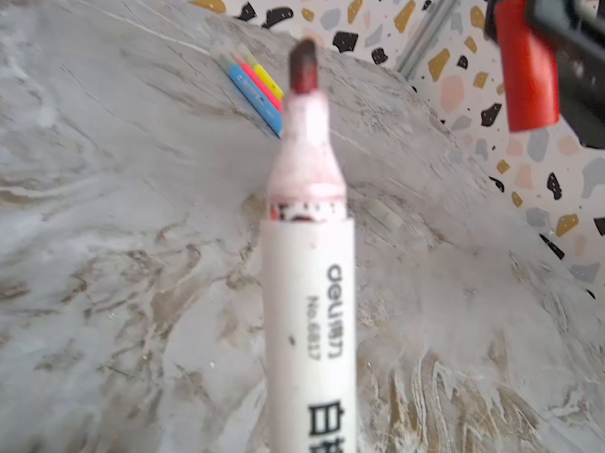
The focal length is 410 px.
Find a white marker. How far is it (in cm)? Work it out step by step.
Position in the image: (307, 232)
Endpoints: (265, 332), (355, 331)
Size in pixels = √((355 − 265)² + (332 − 331)²) = 90 px
Physical size ≈ 1.4 cm
Distance = focal length × physical size / size in pixels = 410 × 1.4 / 90 = 6.4 cm
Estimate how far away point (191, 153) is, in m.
0.332
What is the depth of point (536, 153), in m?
0.696
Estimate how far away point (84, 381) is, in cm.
19.5
